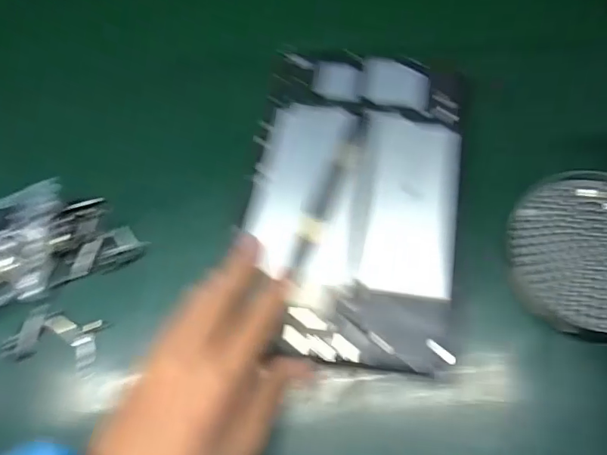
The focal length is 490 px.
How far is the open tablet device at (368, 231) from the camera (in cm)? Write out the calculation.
Edge pixels: (350, 52), (350, 365)
Actual span ≈ 22.3 cm
Span in pixels = 365 - 52 = 313 px
Distance = focal length × actual span / span in pixels = 490 × 22.3 / 313 = 34.9 cm
